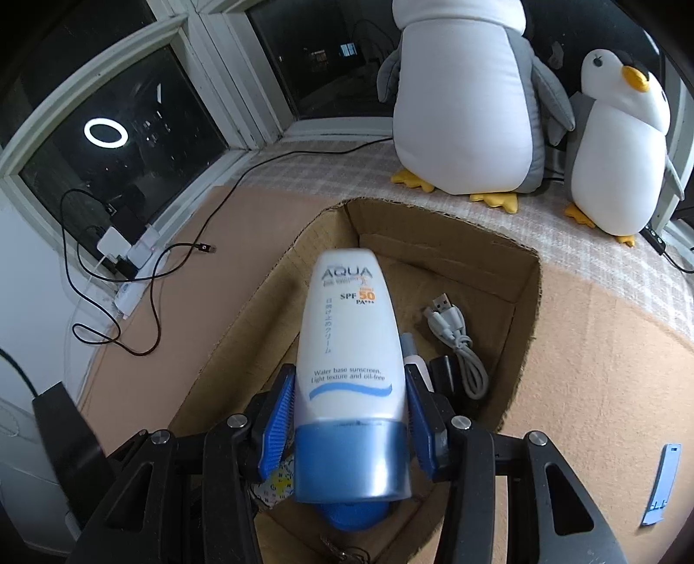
Which has the larger distance to the camera, the point at (234,395) or the point at (264,137)?
Answer: point at (264,137)
What's the camera's distance to the point at (387,145), in cm? Number only.
Answer: 35.4
Range to the point at (374,481), in cm? Number only.
Answer: 7.7
Find out if the point at (428,149) is farther than 50 cm from the camera
Write 1 for yes and 0 for no.
Answer: 0
